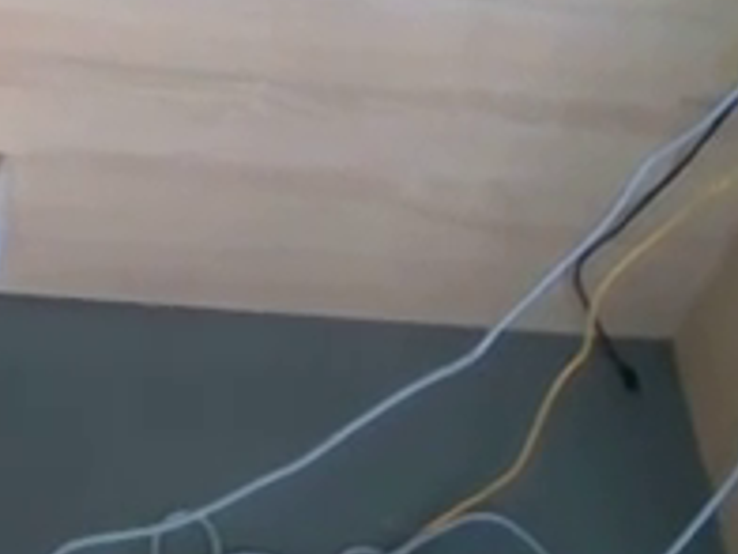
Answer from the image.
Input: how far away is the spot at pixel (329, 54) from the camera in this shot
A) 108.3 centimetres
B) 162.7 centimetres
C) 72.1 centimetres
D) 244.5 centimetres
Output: A
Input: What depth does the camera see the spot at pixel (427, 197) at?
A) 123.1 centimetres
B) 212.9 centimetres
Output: A
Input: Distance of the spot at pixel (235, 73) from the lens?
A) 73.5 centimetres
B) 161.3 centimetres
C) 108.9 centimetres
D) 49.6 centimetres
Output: C
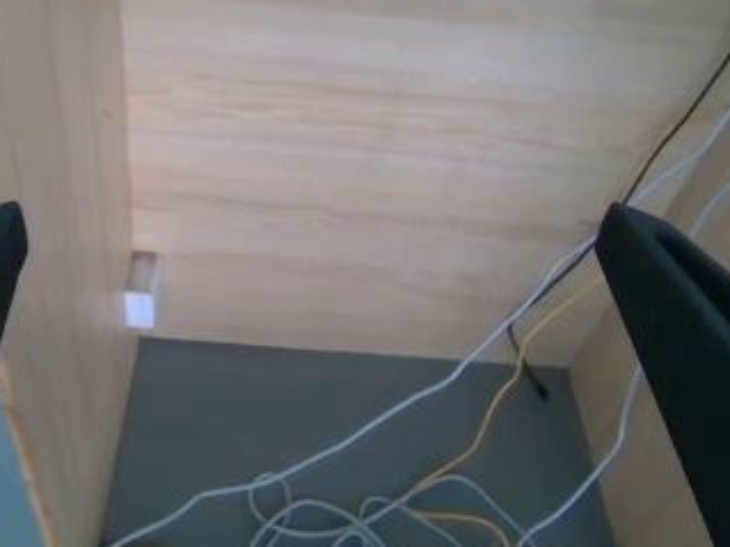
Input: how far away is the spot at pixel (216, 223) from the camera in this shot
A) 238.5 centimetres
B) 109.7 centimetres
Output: B
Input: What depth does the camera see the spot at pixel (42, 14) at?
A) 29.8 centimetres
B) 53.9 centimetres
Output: B
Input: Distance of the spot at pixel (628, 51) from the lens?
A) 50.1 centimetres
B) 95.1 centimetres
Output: B
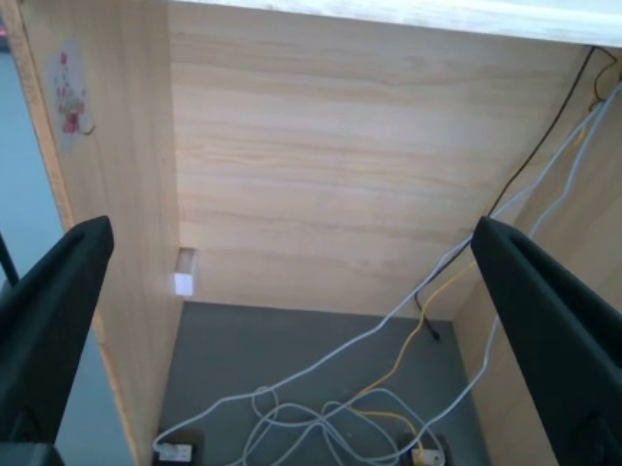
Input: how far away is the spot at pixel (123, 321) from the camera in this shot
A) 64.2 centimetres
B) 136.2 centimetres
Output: A
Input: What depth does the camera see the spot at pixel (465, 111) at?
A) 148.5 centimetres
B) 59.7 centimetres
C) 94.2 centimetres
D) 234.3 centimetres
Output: C
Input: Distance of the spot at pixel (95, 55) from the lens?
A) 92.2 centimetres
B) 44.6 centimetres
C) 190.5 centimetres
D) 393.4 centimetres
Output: B
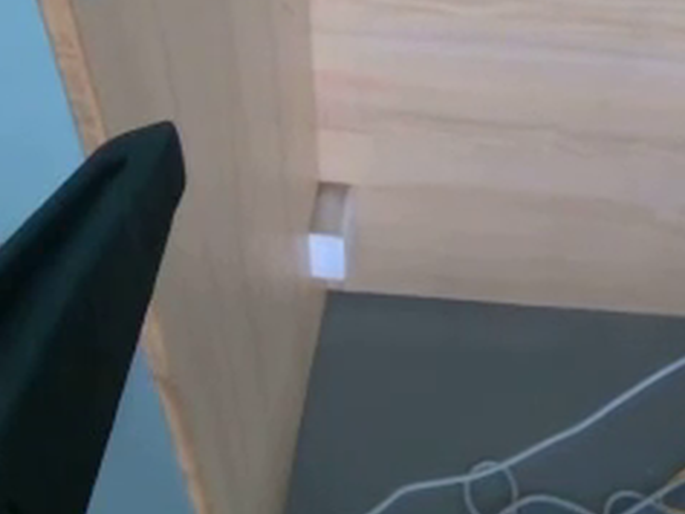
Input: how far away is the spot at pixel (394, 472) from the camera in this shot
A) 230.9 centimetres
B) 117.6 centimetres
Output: B
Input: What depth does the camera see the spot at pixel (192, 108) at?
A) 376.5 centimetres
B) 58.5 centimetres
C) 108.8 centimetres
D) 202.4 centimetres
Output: B
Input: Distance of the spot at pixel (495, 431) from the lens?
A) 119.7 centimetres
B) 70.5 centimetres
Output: A
